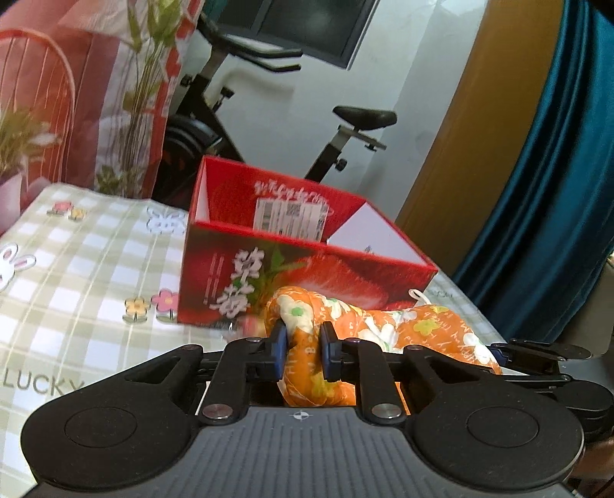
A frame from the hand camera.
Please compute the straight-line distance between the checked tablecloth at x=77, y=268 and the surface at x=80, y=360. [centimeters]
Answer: 14 cm
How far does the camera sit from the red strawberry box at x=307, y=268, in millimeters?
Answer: 290 mm
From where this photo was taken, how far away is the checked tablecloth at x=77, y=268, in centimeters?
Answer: 28 cm
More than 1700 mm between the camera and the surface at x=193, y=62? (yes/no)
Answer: no
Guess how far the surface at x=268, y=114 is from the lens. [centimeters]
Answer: 122 cm
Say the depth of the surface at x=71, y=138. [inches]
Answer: 16 in
